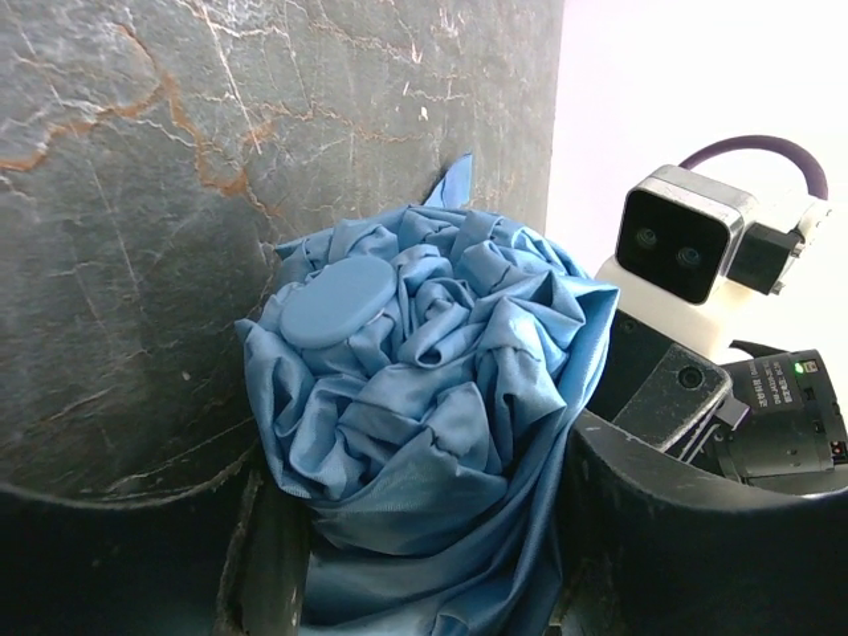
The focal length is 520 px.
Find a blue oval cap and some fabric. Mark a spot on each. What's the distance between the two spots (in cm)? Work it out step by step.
Blue oval cap: pixel (337, 304), depth ≈ 9.3 cm
Fabric: pixel (416, 431), depth ≈ 8.3 cm
Difference across the image ≈ 2.5 cm
Depth difference = 9.3 - 8.3 = 1.0 cm
Total distance = √(difference across the image² + depth difference²) = √(2.5² + 1.0²) = 2.7 cm
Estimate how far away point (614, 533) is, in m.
0.072
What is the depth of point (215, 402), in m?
0.122
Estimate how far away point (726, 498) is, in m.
0.062
